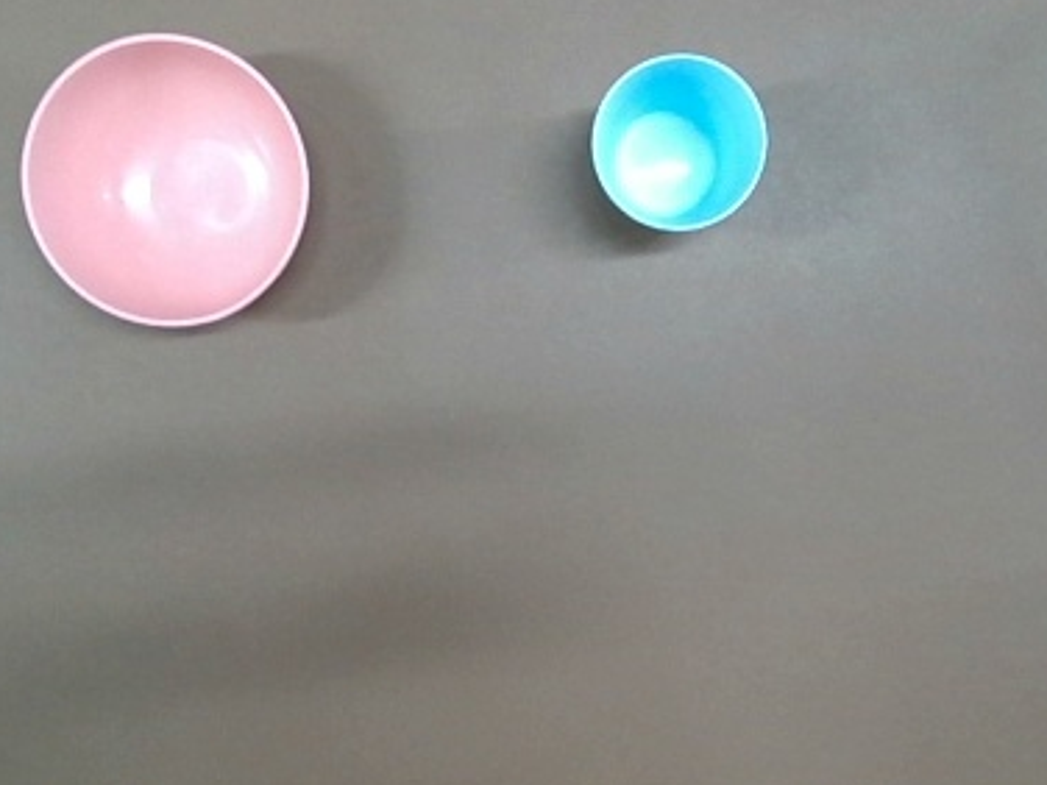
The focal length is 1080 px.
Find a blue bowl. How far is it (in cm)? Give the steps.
Position in the image: (680, 137)
Opposite edges: (679, 54), (679, 229)
Span in the image = 229 - 54 = 175 px
Real span ≈ 8.4 cm
Distance from the camera = focal length · real span / span in the image = 1080 · 8.4 / 175 = 51.8 cm
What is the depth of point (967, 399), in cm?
56.5
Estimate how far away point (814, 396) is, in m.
0.56
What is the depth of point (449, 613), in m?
0.58
